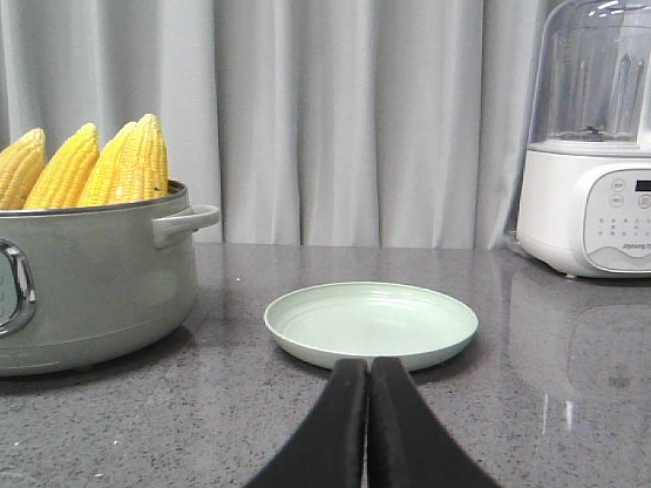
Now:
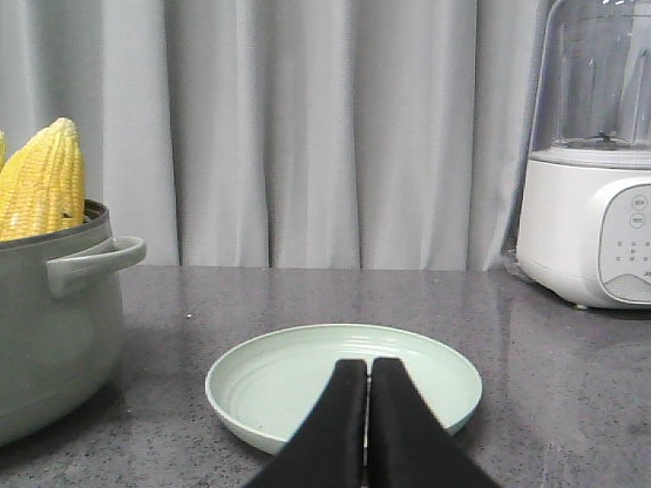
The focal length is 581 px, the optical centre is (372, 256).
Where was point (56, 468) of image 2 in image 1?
[158, 373]
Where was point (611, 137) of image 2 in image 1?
[599, 130]
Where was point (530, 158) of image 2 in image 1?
[528, 149]
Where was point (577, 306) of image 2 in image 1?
[567, 276]
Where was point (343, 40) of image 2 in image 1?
[366, 47]
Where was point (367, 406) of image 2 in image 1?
on the gripper
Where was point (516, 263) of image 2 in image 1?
[517, 242]
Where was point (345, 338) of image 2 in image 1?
[369, 293]
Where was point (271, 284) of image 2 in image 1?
[303, 257]
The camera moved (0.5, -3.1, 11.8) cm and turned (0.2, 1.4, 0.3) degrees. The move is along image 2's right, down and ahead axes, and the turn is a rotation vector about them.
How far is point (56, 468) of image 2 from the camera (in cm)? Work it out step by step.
Same point in image 1: (158, 373)
Lens distortion: small
With the camera's turn undone = (158, 373) rotated by (-0.2, -1.4, -0.3) degrees = (142, 377)
Parallax in y = 377 - 468 = -91 px
Pixels from centre = 377 - 256 = 121 px
Depth = (focal length * move down - pixels from centre * move ahead) / parallax = (581 * (-3.1) - 121 * 11.8) / (-91) = (-1801.1 - 1427.8) / (-91) = -3228.9 / (-91) = 35.5 cm
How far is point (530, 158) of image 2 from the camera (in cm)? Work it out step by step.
Same point in image 1: (528, 149)
Lens distortion: small
With the camera's turn undone = (528, 149) rotated by (-0.2, -1.4, -0.3) degrees = (512, 151)
Parallax in x = 512 - 530 = -18 px
Pixels from centre = 512 - 372 = 140 px
Depth = (focal length * move right - pixels from centre * move ahead) / parallax = (581 * 0.5 - 140 * 11.8) / (-18) = (290.5 - 1652) / (-18) = -1361.5 / (-18) = 75.6 cm
